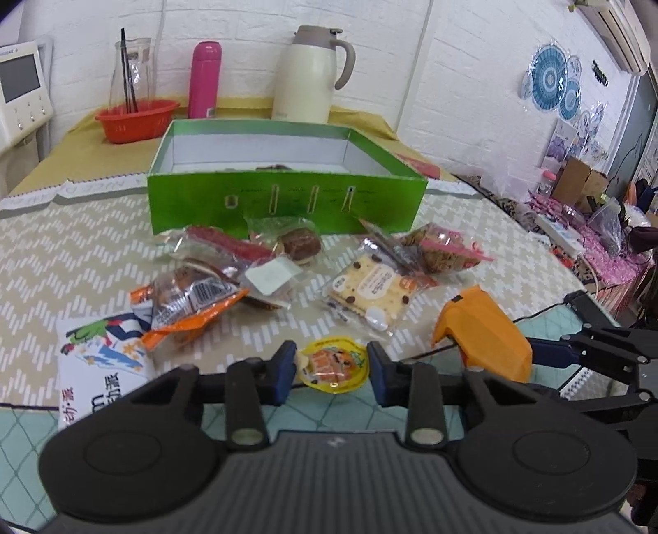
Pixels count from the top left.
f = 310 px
- Tell me how far it is between the spot at pixel (179, 303) and the spot at pixel (455, 189).
A. 20.8 in B. 35.7 in
- A. 20.8 in
- Is the spot at pixel (225, 274) more remote from the camera than the spot at pixel (455, 189)?
A. No B. Yes
- A. No
- Estimate how far from the lens the spot at pixel (451, 176) is.
A. 14.0 in B. 24.0 in
- B. 24.0 in
- Seen from the camera, which is farther off, the spot at pixel (580, 249) or the spot at pixel (179, 303)?
A. the spot at pixel (179, 303) B. the spot at pixel (580, 249)
- B. the spot at pixel (580, 249)
